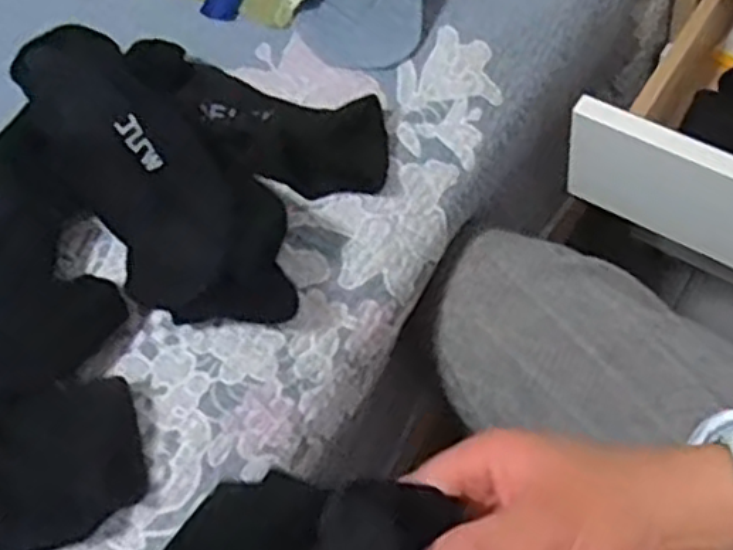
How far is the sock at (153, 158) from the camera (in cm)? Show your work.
Endpoints: (15, 56), (290, 320)
Real span ≈ 22.6 cm
Span in the image = √((290 − 15)² + (320 − 56)²) = 381 px
Focal length ≈ 870 px
Depth = focal length × real span / span in the image = 870 × 22.6 / 381 = 51.6 cm
